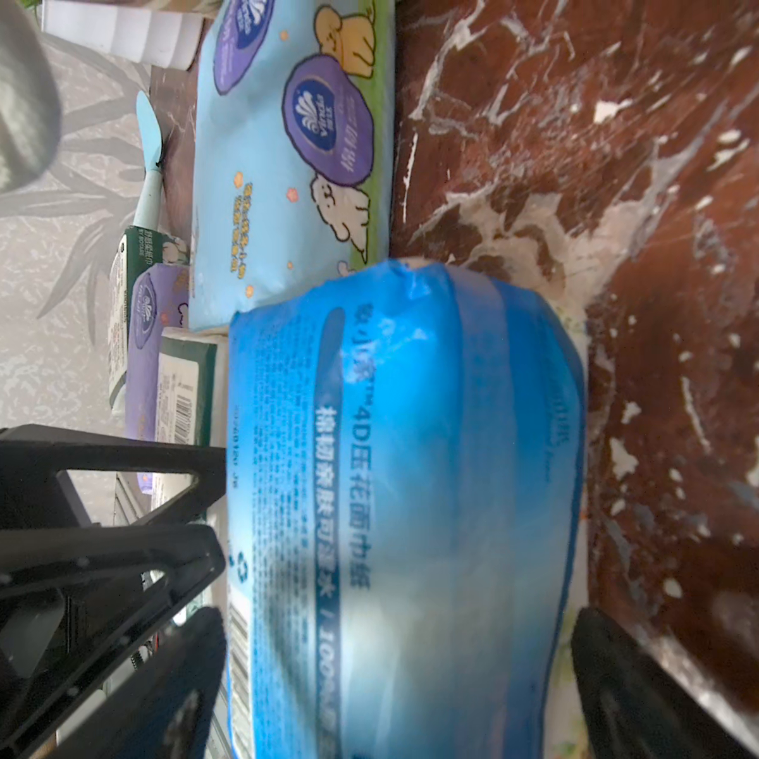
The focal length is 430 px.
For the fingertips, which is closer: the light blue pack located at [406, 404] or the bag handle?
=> light blue pack
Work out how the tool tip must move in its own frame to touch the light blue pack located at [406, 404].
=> right 0.2 cm / up 4.9 cm / forward 0.7 cm
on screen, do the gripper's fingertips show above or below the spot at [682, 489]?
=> below
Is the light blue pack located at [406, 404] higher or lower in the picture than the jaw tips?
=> higher
